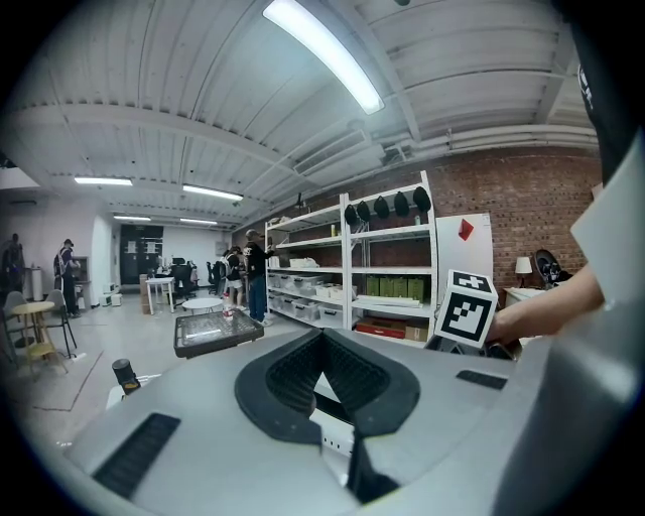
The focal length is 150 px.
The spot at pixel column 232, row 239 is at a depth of 6.564 m.
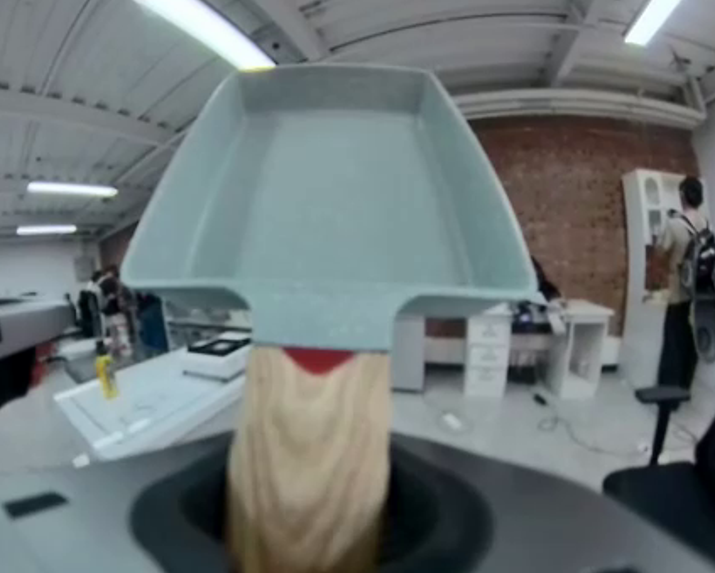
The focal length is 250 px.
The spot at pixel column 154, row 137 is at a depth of 1.951 m.
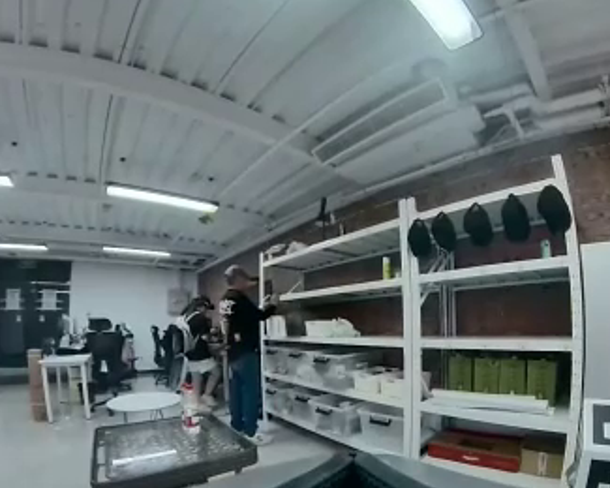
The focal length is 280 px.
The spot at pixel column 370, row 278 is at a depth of 2.799 m.
